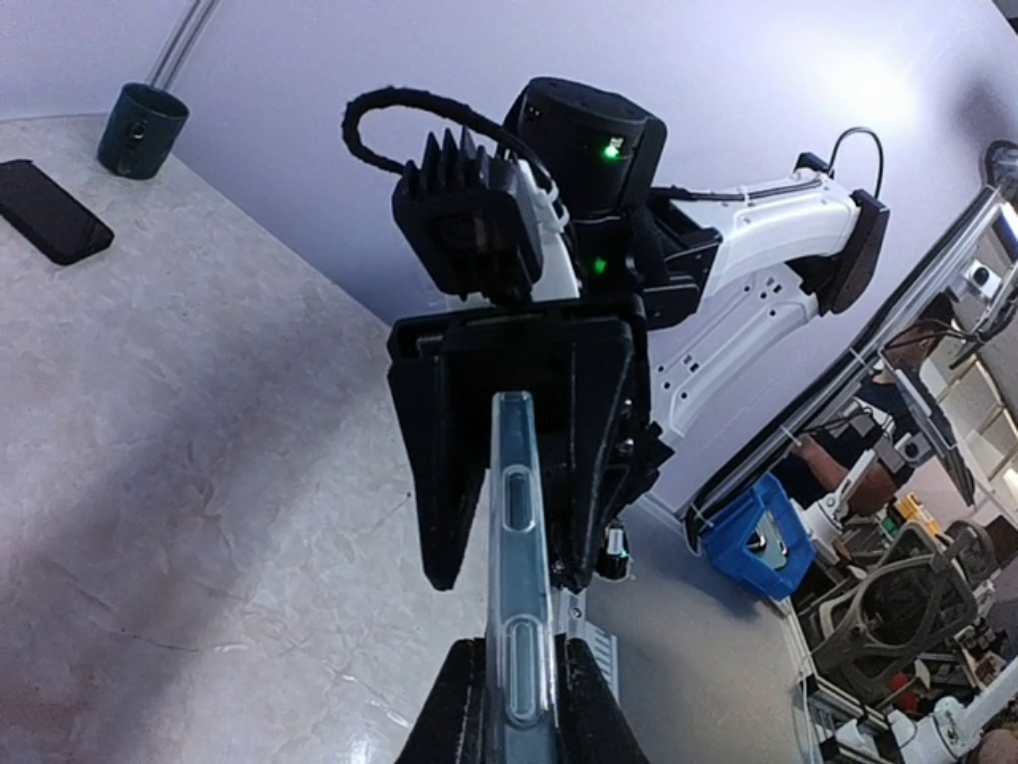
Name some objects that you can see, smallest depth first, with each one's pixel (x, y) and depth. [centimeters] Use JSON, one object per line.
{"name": "dark green cup", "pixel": [143, 124], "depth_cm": 45.0}
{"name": "blue plastic bin", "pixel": [724, 543], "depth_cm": 74.1}
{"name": "black office chair", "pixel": [920, 594], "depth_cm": 166.4}

